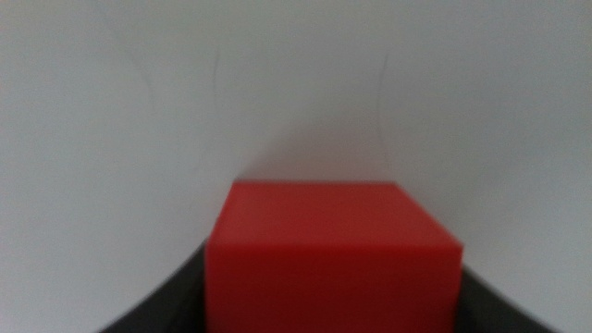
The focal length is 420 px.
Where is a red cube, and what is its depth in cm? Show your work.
Position in the image: (334, 259)
Edges: (205, 257), (461, 257)
Apparent size = 461 - 205 = 256 px
True size: about 5.4 cm
Distance = focal length * true size / apparent size = 420 * 5.4 / 256 = 8.9 cm
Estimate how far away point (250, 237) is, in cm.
9.1
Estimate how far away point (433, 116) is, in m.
0.132
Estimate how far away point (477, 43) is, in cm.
12.8
